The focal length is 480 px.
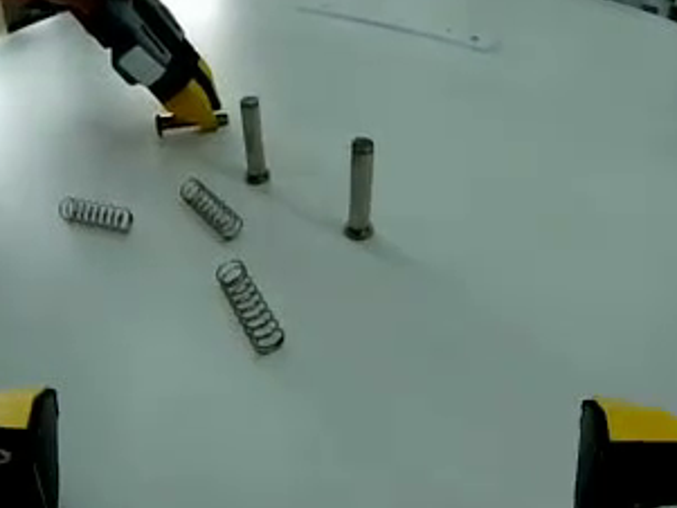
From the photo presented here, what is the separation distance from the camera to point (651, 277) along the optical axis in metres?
0.24

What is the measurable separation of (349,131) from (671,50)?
24.14 inches

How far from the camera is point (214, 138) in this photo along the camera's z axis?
1.138ft

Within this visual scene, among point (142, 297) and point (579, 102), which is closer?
point (142, 297)

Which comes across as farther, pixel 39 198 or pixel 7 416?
pixel 39 198

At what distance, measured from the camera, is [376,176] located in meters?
0.31

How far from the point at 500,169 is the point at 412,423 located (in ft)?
0.67

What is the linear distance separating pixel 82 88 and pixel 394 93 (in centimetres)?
32.3

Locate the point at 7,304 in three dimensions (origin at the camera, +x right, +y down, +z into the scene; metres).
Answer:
(-0.180, 0.036, 0.218)

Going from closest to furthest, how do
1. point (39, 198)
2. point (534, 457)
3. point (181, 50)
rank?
1. point (534, 457)
2. point (39, 198)
3. point (181, 50)

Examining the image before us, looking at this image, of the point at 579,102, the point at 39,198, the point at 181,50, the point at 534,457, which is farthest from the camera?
the point at 579,102

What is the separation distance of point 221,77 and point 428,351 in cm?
34.7

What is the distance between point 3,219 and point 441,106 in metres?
0.36

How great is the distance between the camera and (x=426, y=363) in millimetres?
209

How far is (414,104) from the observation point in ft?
1.29

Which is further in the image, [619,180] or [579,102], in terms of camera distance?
[579,102]

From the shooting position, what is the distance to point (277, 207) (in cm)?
28.7

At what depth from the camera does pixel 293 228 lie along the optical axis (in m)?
0.27

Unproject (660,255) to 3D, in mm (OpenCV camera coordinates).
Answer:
(203, 10, 254)

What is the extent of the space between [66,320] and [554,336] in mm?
243

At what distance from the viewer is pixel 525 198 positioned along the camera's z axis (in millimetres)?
295

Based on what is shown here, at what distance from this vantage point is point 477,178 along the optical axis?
0.31 m

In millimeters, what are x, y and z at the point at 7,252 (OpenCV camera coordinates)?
(-204, 7, 246)
